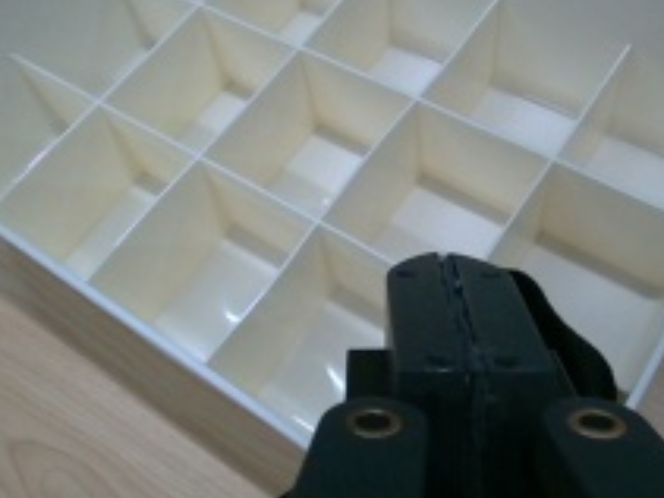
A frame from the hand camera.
Question: How far apart are the spot at <143, 184> and the spot at <568, 178> in real space, point to point?
Answer: 19.1 centimetres

Question: In terms of distance to the camera, which is greater: the spot at <143, 184> or the spot at <568, 178>?
Answer: The spot at <143, 184>

Question: Let me know whether the spot at <350, 442> is farther from the camera than 5 centimetres. True or false?
Answer: True

Question: The spot at <146, 92> vs the spot at <354, 341>: is the first one farther from the camera? True or false?
Answer: True

Question: What depth would a depth sensor at the camera report for the spot at <70, 196>?
Answer: 30.0 centimetres

Question: I'm wondering how far the spot at <354, 341> is from the spot at <20, 45>.
Answer: 19.8 centimetres

Question: I'd like the distance from the camera to the spot at <20, 45>.
Answer: 31.3 centimetres

